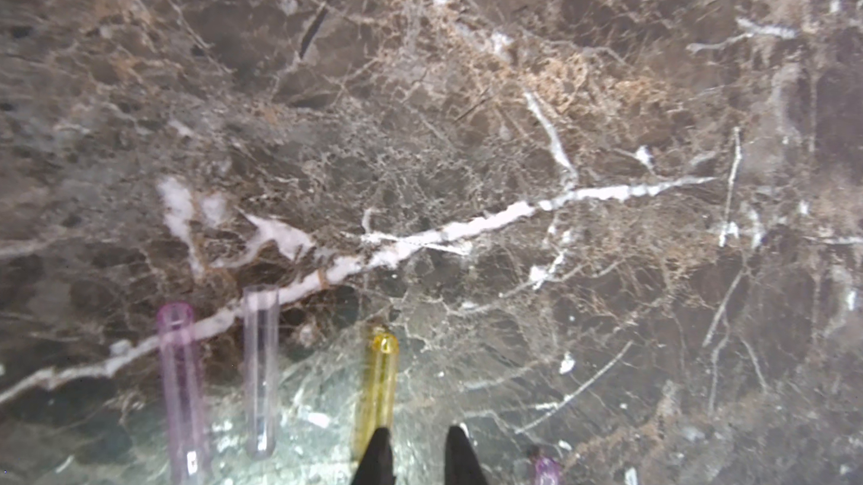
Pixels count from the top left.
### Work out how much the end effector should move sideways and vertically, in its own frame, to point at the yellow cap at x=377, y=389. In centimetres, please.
1.4 cm to the left, 2.1 cm down.

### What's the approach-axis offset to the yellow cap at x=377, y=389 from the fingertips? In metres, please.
0.035 m.

